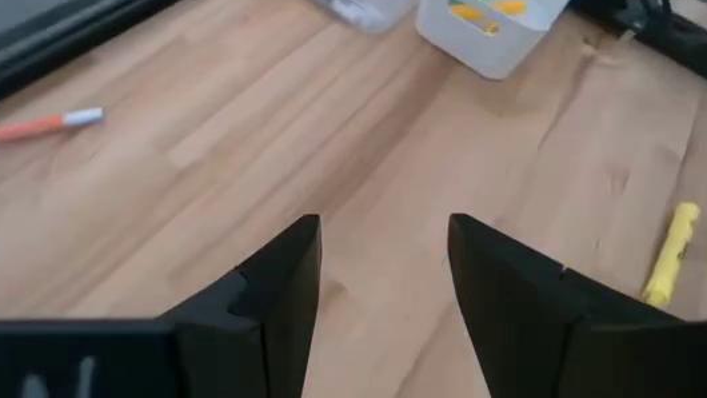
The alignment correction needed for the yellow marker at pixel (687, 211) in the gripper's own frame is 12.3in to the right and 5.1in down.
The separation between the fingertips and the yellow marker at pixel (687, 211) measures 17.0in.
